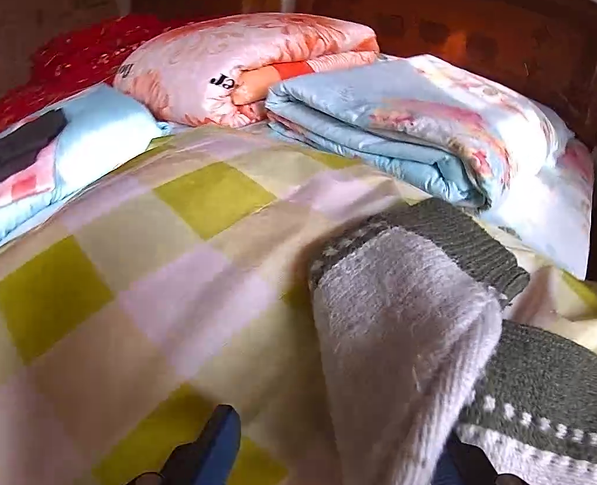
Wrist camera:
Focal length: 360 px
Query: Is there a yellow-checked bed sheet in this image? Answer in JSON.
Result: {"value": true}
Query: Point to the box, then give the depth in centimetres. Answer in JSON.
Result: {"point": null, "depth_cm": null}
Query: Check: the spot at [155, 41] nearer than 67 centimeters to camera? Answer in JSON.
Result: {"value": false}
